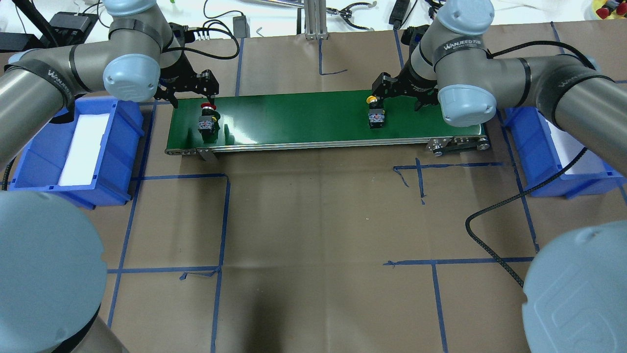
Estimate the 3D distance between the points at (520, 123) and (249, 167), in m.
0.693
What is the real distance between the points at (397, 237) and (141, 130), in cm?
73.9
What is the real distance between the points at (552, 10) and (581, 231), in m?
1.286
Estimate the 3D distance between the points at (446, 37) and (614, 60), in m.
0.817
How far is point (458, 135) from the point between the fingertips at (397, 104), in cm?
17.0
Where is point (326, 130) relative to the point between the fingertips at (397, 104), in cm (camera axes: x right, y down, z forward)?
-16.6, 5.5, 4.6
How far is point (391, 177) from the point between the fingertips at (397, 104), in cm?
18.1
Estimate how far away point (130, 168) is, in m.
0.898
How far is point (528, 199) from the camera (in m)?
0.828
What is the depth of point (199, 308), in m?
0.765
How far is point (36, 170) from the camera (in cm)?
82.1
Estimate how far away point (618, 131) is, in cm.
36.4
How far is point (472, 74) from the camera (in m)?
0.494
